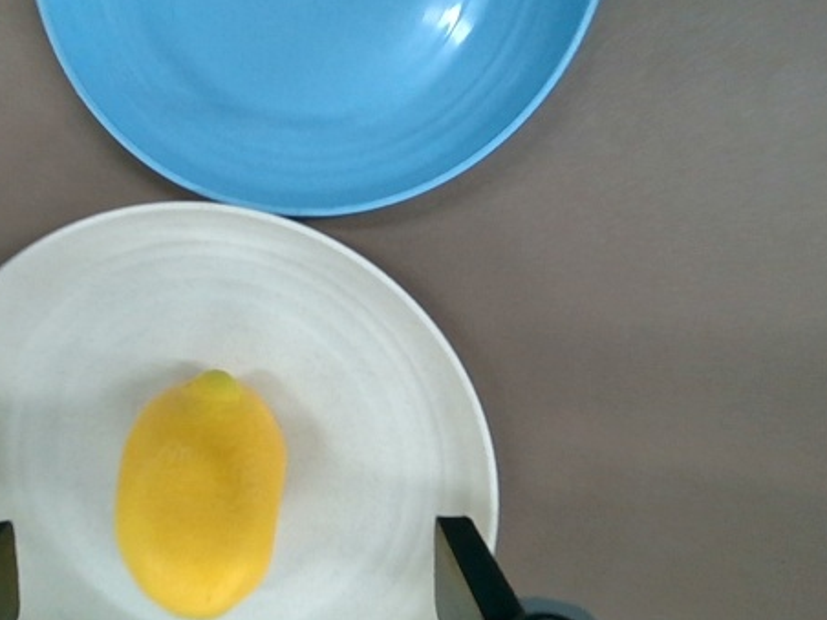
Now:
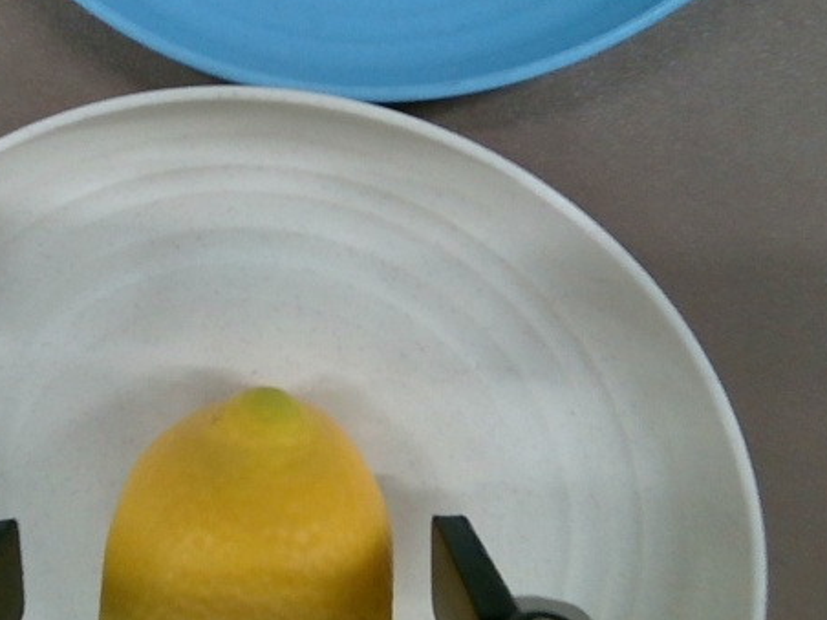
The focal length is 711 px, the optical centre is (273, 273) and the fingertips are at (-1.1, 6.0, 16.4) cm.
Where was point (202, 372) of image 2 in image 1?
[185, 362]
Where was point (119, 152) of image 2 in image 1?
[144, 232]
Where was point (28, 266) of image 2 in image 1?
[85, 293]
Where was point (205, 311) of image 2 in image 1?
[189, 326]
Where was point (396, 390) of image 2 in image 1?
[302, 381]
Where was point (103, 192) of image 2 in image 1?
[132, 252]
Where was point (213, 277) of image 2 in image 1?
[195, 305]
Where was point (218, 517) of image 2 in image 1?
[184, 434]
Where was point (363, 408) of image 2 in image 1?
[282, 392]
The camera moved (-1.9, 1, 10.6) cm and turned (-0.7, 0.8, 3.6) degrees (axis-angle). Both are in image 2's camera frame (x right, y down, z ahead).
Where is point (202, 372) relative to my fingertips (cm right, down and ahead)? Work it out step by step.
Same point in image 1: (185, 362)
Lens distortion: small
Without the rotation = (185, 362) rotated by (0.7, -0.8, -3.6) degrees = (181, 359)
Disparity in x = 181 - 202 = -21 px
Pixels from centre = 181 - 273 = -92 px
Depth = (focal length · move right - pixels from centre · move ahead) / disparity = (711 · (-1.9) - (-92) · 10.6) / (-21) = (-1350.9 - (-975.2)) / (-21) = -375.7 / (-21) = 17.9 cm
Right of the camera = (x - centre x) · depth / focal length = (202 - 273) · 17.9 / 711 = -1.8 cm
Down from the camera = (y - centre y) · depth / focal length = (372 - 273) · 17.9 / 711 = 2.5 cm
From the fingertips = (right, down, depth) - fingertips = (-1.8, 2.5, 17.9) - (-1.1, 6.0, 16.4) = (-0.7, -3.5, 1.5) cm
Between the fingers? no
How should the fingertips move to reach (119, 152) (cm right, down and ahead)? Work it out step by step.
Same point in image 1: (144, 232)
Lens distortion: small
Without the rotation = (144, 232) rotated by (0.7, -0.8, -3.6) degrees = (131, 232)
Disparity in y = 232 - 152 = 80 px
Pixels from centre = 232 - 273 = -41 px
Depth = (focal length · move down - pixels from centre · move ahead) / disparity = (711 · 1 - (-41) · 10.6) / 80 = (711 - (-434.6)) / 80 = 1145.6 / 80 = 14.3 cm
Right of the camera = (x - centre x) · depth / focal length = (119 - 273) · 14.3 / 711 = -3.1 cm
Down from the camera = (y - centre y) · depth / focal length = (152 - 273) · 14.3 / 711 = -2.4 cm
From the fingertips = (right, down, depth) - fingertips = (-3.1, -2.4, 14.3) - (-1.1, 6.0, 16.4) = (-2.0, -8.4, -2.1) cm
Between the fingers? no
